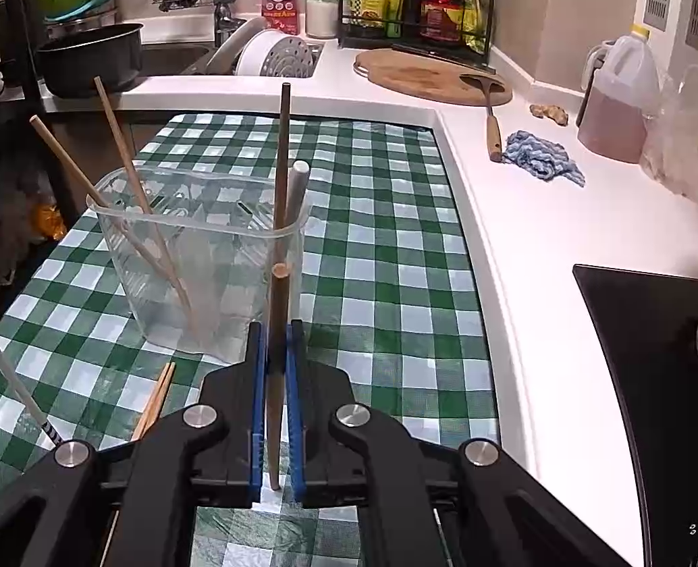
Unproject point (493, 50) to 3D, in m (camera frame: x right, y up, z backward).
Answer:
(0.401, 0.578, -0.904)

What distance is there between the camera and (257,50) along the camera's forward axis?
75.4cm

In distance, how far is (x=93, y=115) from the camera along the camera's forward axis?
2.237ft

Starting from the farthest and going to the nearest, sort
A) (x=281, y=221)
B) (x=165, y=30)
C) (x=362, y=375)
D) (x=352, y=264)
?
(x=165, y=30) > (x=352, y=264) > (x=362, y=375) > (x=281, y=221)

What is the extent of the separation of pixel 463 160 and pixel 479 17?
644 millimetres

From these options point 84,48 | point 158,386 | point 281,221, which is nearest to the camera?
point 281,221

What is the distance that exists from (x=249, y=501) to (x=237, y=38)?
95.5 cm

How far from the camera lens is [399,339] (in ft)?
1.250

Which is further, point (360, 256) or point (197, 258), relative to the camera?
point (360, 256)

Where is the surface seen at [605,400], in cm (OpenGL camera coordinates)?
(21.2, -9.9, -28.2)

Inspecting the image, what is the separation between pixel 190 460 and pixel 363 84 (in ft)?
2.582

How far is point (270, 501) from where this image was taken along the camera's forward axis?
10.35 inches

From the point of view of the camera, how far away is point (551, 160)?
20.45 inches

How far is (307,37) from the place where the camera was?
103.0 centimetres

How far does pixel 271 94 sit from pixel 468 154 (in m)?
0.360

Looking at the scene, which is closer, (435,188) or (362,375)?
(362,375)

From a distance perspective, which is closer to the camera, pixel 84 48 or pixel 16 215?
pixel 84 48

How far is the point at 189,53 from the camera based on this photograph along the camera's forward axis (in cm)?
90.9

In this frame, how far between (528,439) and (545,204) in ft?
1.054

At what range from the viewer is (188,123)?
0.665 metres

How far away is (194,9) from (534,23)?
966 millimetres

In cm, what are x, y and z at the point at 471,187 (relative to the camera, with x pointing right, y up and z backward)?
(15.2, 11.2, -48.2)

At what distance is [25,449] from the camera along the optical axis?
241 millimetres
